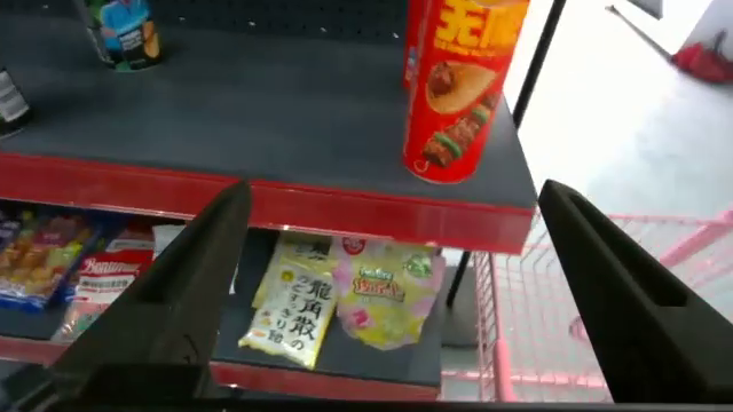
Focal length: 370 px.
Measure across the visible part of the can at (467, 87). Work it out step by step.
Physical size ≈ 6.1 cm
Endpoints: (417, 72), (499, 97)
Size in the image = √((499 - 417)² + (97 - 72)²) = 86 px
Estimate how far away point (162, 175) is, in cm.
29.7
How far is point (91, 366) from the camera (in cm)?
6.3
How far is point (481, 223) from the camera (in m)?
0.305
